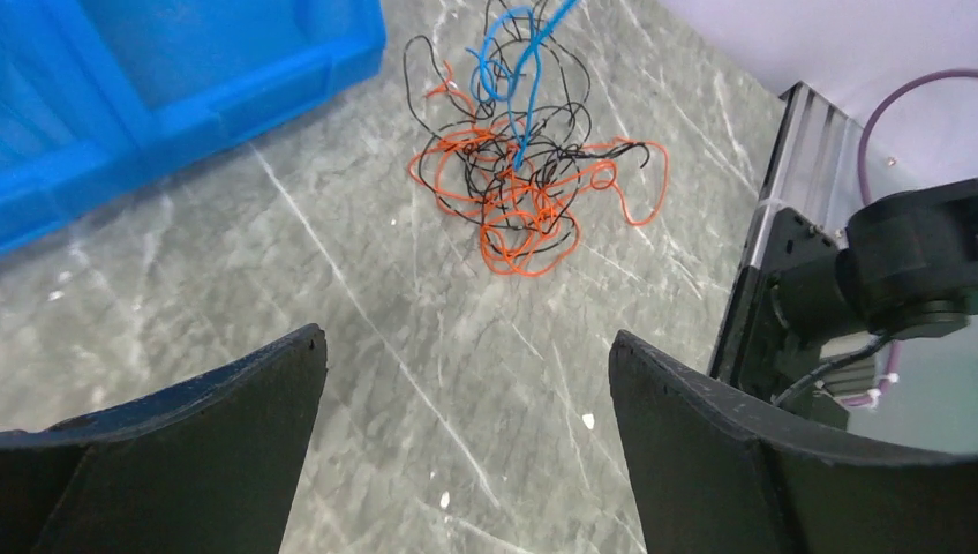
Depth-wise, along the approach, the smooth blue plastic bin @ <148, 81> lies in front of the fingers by 198 millimetres.
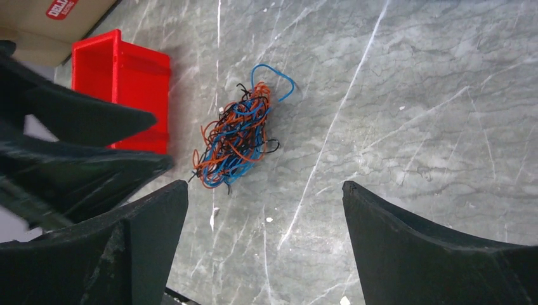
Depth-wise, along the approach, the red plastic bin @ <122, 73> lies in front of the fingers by 196 millimetres.
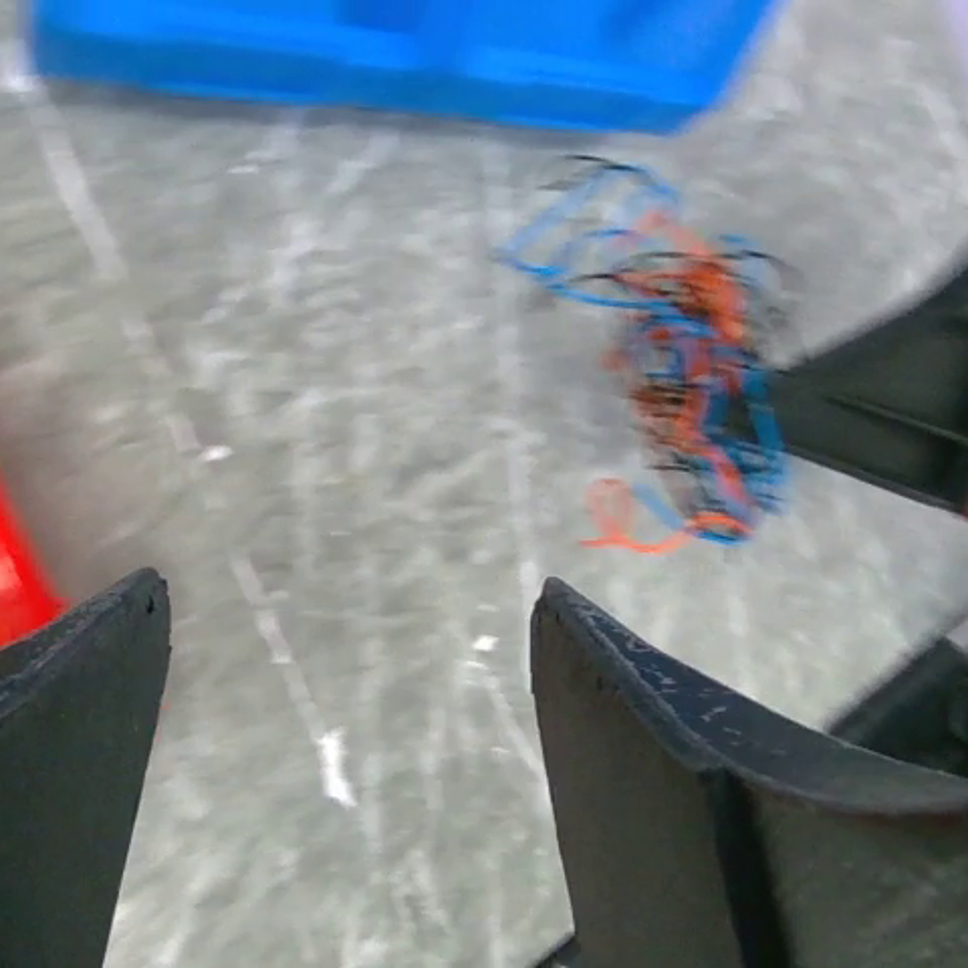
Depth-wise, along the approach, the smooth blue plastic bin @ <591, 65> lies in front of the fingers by 303 millimetres.
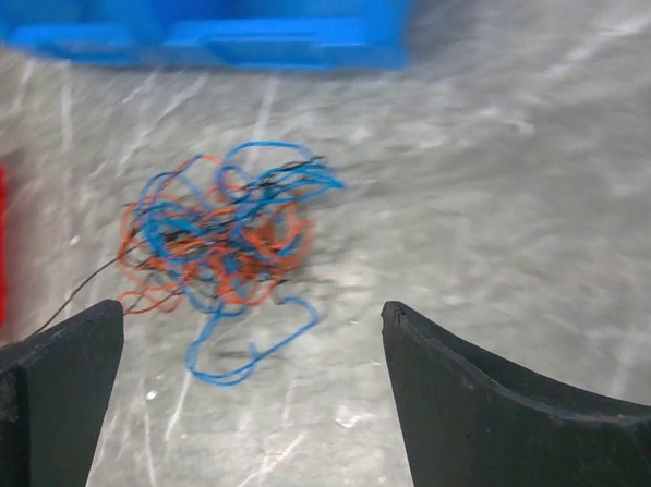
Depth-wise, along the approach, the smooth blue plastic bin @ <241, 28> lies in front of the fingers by 179 millimetres.
